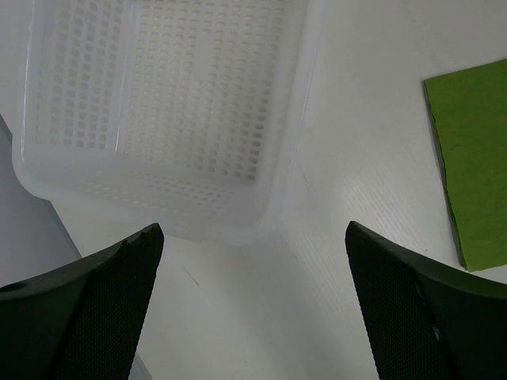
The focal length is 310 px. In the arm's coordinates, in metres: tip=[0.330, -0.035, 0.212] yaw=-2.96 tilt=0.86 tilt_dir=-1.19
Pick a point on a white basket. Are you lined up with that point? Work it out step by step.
White basket: pixel (162, 107)
Going straight down, the gripper lands at: (280, 205)
Offset right in the picture ≈ -0.152 m
Offset up in the picture ≈ 0.104 m
Picture right, in the arm's axes = (cos(yaw), sin(yaw)) = (cos(-2.96), sin(-2.96)) = (-0.984, -0.181)
Picture up, in the arm's axes = (-sin(yaw), cos(yaw)) = (0.181, -0.984)
Move = offset right · picture right + offset up · picture up = -0.152 · (-0.984, -0.181) + 0.104 · (0.181, -0.984) = (0.168, -0.075) m
Target = tip + move = (0.330, -0.035) + (0.168, -0.075) = (0.498, -0.110) m
Length of the move = √(0.168² + (-0.075)²) = 0.184 m
Lined up (within 0.02 m)? 0.184 ≥ 0.02, so no
